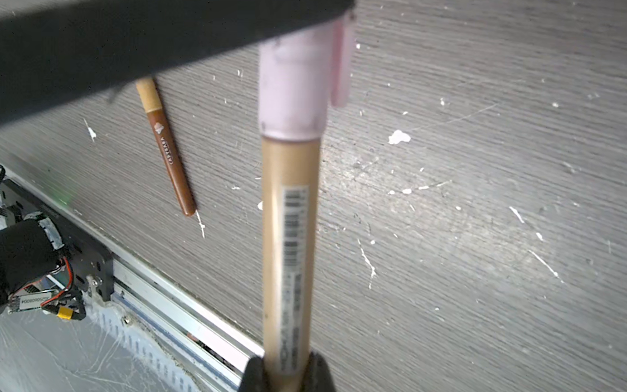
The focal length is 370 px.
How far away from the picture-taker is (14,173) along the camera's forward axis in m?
0.441

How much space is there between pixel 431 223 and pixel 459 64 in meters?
0.079

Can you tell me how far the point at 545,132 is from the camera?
169 mm

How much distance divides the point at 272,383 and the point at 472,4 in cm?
16.1

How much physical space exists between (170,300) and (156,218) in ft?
0.267

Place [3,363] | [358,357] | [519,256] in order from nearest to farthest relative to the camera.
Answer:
[519,256] → [358,357] → [3,363]

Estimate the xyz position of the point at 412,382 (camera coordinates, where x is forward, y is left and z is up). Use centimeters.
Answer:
(25.5, -6.2, -11.0)

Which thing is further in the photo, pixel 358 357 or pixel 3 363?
pixel 3 363

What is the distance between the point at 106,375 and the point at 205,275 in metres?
0.277

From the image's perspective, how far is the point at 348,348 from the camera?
272mm

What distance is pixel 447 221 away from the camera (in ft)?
0.673

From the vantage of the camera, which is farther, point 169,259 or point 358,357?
point 169,259

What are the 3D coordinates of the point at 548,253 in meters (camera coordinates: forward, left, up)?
(0.187, -0.110, -0.025)

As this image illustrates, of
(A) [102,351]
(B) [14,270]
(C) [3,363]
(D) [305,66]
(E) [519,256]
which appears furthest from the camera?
(C) [3,363]

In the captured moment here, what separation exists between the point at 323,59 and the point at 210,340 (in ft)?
1.105

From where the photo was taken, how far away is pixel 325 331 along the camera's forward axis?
10.92 inches

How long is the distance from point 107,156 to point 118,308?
16.3cm

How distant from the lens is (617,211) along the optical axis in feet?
0.553

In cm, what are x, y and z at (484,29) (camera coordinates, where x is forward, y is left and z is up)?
(16.5, -7.5, 6.9)

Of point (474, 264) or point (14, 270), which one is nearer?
point (474, 264)

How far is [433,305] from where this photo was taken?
0.228 meters

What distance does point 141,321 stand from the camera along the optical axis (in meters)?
0.394

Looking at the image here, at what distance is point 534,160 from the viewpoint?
0.176m
